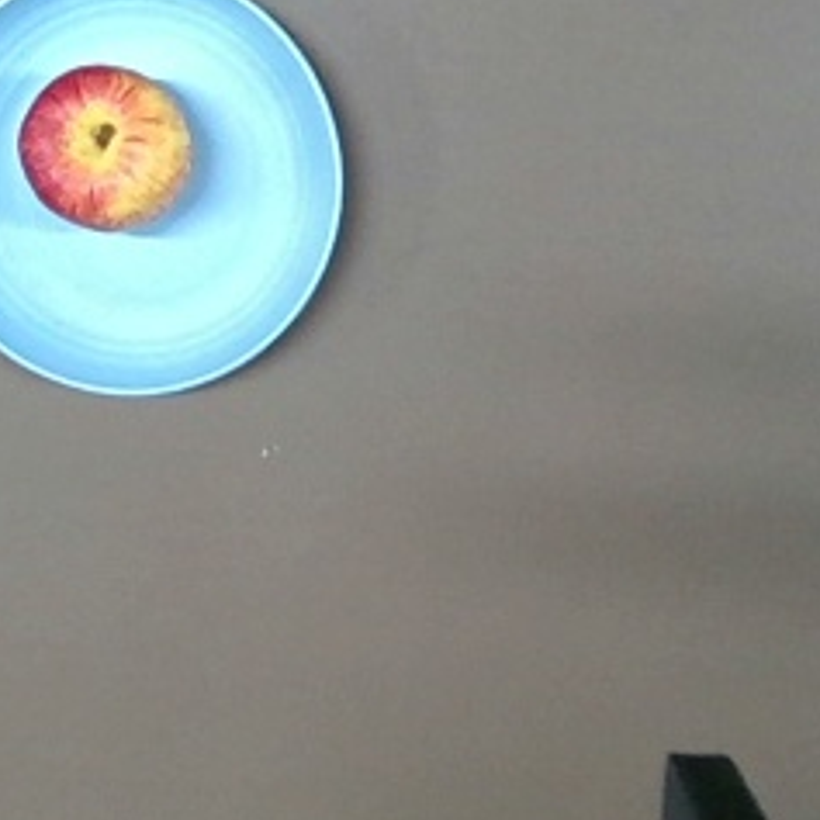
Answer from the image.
Compared to 0.06 m, is the apple near 108,129 wider? Yes or no? -> Yes
What depth does the camera see the plate at? -> 0.635 m from the camera.
What's the distance to the apple near 108,129 from the camera position? -> Somewhere near 0.573 m.
